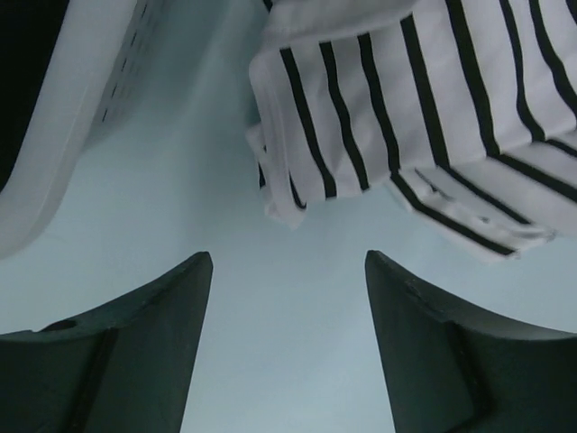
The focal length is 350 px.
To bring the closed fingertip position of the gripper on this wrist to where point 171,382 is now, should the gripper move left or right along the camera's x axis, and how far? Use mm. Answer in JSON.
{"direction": "left", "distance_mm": 34}

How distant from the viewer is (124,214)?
19.2cm

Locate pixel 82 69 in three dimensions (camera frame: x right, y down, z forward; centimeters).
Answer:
(-5.2, -3.7, 8.7)

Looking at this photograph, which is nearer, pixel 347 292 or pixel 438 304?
pixel 438 304

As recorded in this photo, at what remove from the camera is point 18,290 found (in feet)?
0.665

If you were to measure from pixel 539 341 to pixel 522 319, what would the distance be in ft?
0.592

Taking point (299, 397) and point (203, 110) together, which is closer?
point (203, 110)

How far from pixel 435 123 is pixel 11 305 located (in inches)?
9.75

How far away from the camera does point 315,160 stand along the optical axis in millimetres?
172

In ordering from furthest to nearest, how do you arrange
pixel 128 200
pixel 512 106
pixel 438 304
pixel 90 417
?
pixel 128 200, pixel 512 106, pixel 438 304, pixel 90 417

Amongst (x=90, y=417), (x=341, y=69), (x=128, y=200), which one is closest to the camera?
(x=90, y=417)

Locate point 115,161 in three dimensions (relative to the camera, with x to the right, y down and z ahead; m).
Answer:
(-0.094, -0.031, 0.187)

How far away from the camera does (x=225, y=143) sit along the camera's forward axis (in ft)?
0.599

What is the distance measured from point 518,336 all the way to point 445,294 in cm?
3.5

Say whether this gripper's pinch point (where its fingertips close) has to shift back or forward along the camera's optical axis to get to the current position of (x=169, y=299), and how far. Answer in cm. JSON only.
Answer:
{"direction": "back", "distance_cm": 4.7}

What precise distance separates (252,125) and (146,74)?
0.060m

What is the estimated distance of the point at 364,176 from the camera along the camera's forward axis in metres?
0.162

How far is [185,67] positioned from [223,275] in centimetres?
11.1

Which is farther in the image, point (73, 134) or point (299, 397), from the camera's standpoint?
point (299, 397)

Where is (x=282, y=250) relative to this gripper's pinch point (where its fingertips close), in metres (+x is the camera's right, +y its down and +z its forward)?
(-0.003, -0.001, 0.044)

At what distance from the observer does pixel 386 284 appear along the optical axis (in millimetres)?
124

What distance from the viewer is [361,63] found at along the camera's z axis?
15.5cm

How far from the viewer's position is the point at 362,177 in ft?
0.533

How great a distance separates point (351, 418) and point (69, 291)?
183mm

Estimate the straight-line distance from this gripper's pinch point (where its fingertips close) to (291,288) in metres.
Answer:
0.052

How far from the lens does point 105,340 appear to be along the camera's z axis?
6.8cm

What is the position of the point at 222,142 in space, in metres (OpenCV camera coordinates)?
(-0.036, -0.040, 0.183)
